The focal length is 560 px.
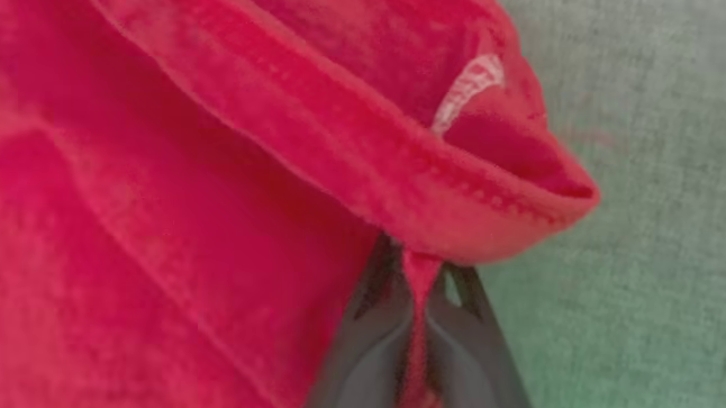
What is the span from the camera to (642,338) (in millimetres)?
125

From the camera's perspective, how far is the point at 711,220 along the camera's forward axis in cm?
12.7

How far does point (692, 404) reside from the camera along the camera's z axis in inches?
4.94

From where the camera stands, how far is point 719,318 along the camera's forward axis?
127 millimetres
